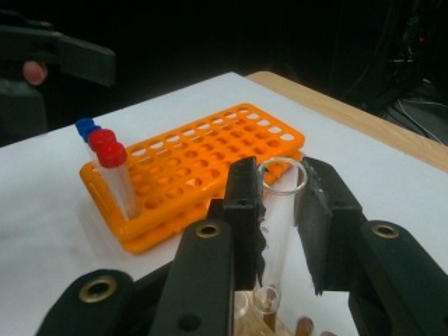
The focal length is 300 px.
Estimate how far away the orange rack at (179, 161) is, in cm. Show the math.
Physical size ≈ 23.7 cm
Edge pixels: (102, 213), (282, 123)
Size in pixels = sqrt((282 - 102)^2 + (213 - 123)^2) = 201 px
Depth = focal length * physical size / size in pixels = 300 * 23.7 / 201 = 35.4 cm
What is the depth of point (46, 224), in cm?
33.4
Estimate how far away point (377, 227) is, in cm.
7.1
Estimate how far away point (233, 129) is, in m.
0.393
